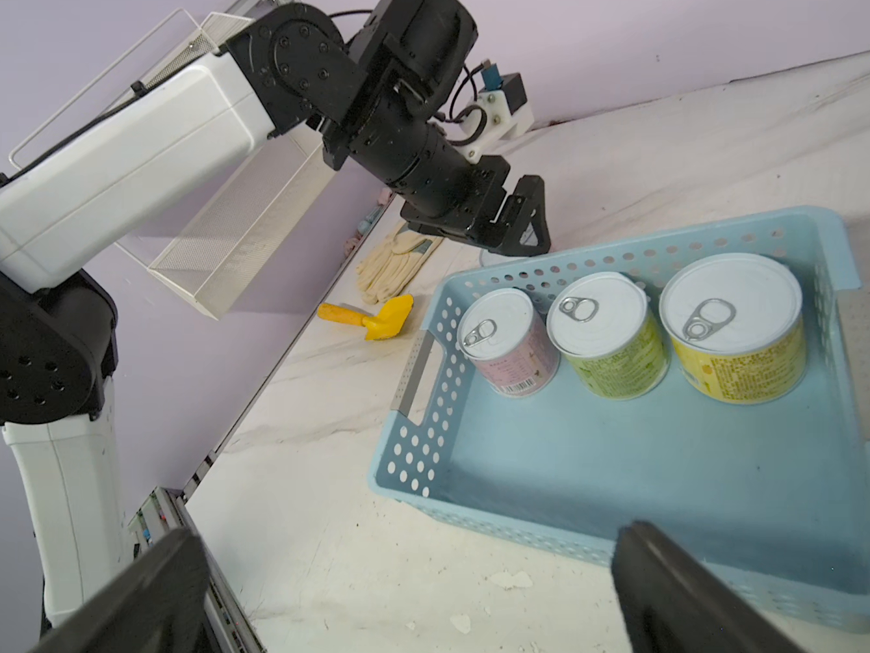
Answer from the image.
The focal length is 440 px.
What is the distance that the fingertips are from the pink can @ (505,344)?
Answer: Measured at the fingertips, my distance to the pink can @ (505,344) is 11.5 inches.
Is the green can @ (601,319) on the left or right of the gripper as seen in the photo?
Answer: With the gripper as reference, the green can @ (601,319) sits to the right.
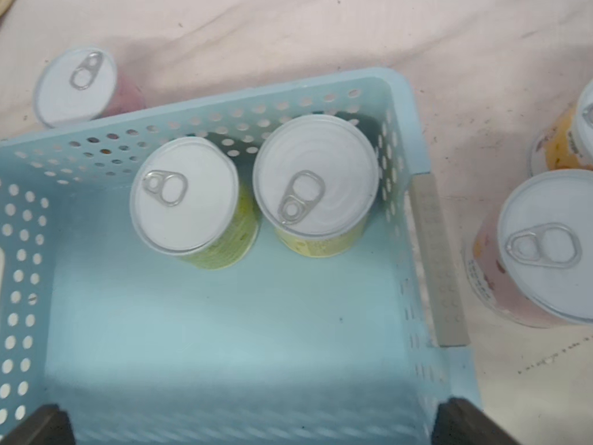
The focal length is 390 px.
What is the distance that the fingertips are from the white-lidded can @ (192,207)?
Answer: Measured at the fingertips, my distance to the white-lidded can @ (192,207) is 6.5 inches.
